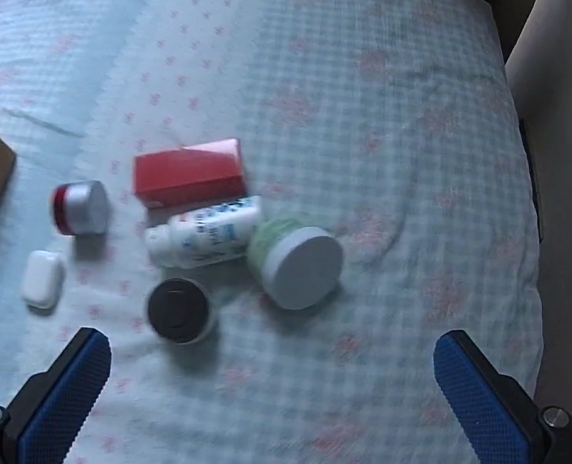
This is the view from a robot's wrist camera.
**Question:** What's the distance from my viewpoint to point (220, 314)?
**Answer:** 32.3 centimeters

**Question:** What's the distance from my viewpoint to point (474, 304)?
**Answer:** 32.1 centimeters

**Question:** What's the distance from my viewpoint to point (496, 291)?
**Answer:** 32.5 centimeters

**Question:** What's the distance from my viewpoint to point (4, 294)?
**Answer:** 32.4 centimeters

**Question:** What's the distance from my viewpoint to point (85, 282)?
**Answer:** 33.2 centimeters

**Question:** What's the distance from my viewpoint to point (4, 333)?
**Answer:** 30.8 centimeters

